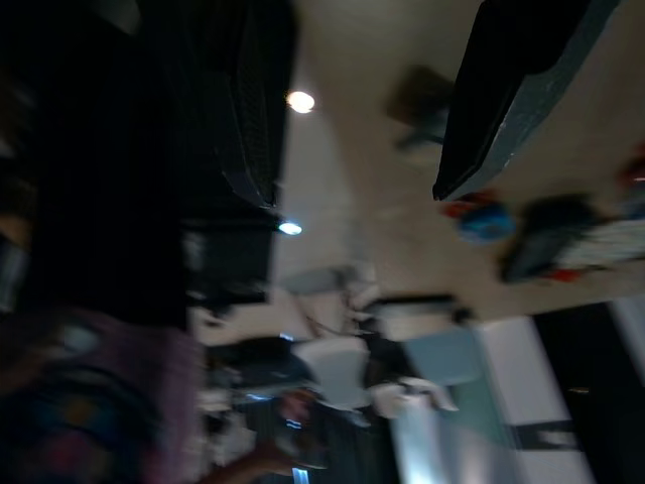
point (x=466, y=227) distance from lens (meters) = 0.479
depth at point (x=610, y=277) (meters) = 0.889
depth reading for point (x=410, y=62) (meters) = 0.259
point (x=467, y=316) distance from lens (meters) = 1.026
depth reading for point (x=408, y=79) (meters) = 0.272
point (x=254, y=188) z distance from camera (meters) = 0.090
true distance point (x=408, y=79) to point (x=610, y=277) (meters) = 0.872
